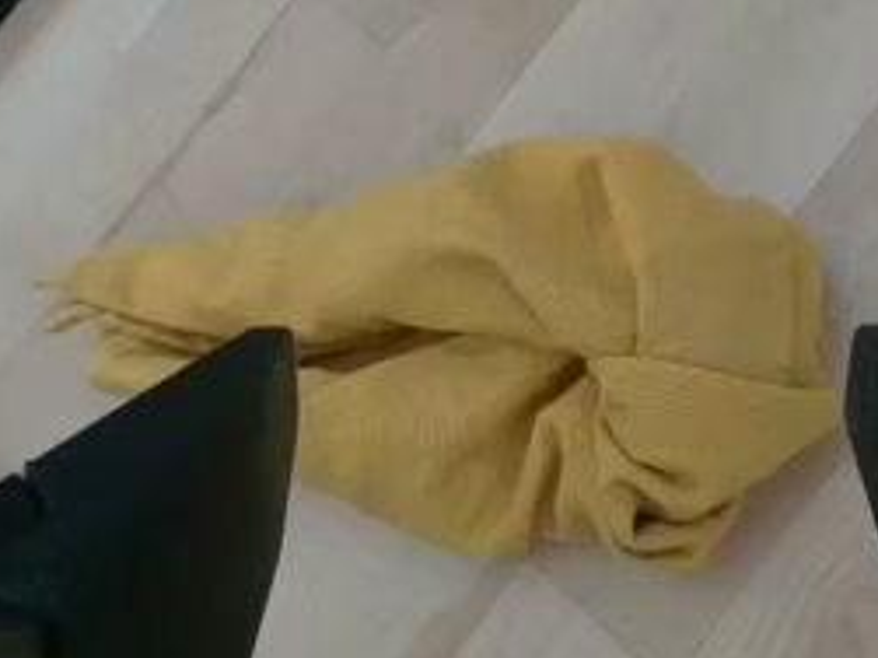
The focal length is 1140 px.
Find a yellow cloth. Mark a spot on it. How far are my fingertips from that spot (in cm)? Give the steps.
Where the fingertips would meet: pixel (582, 386), depth ≈ 11.0 cm
Yellow cloth: pixel (550, 313), depth ≈ 25.6 cm
Forward = object depth - fingertip depth = 25.6 - 11.0 = 14.6 cm
Right of the fingertips ≈ 0.7 cm
Down from the fingertips ≈ 0.9 cm
Straight-line distance = √(forward² + right² + down²) = √(14.6² + 0.7² + 0.9²) = 14.6 cm
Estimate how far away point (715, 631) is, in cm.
27.3
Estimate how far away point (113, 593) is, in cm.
6.7
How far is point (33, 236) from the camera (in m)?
0.407
